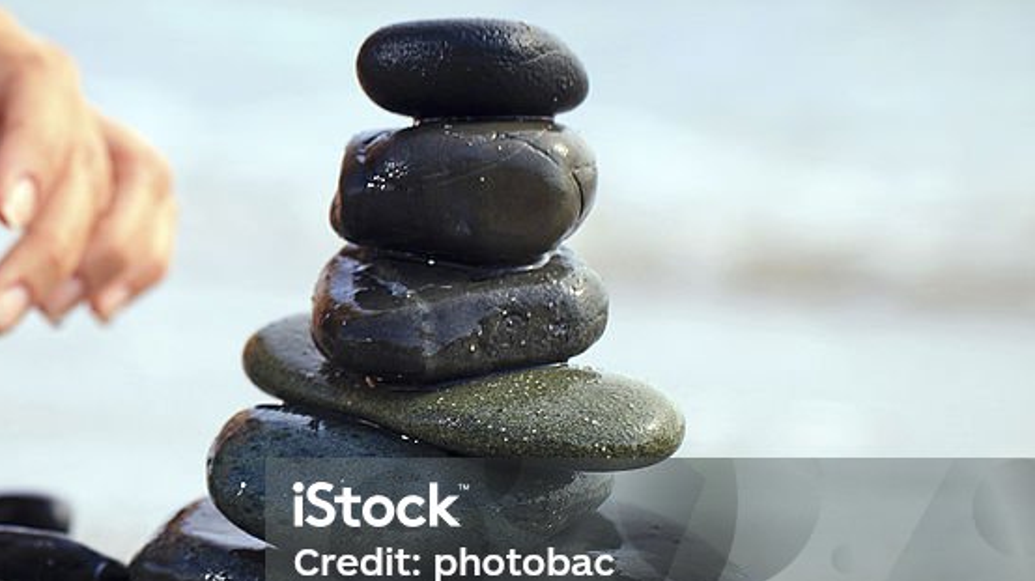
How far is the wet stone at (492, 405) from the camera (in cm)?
162.0
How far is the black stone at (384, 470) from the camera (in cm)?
163.6
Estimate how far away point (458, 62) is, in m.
1.63
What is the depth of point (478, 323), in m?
1.62
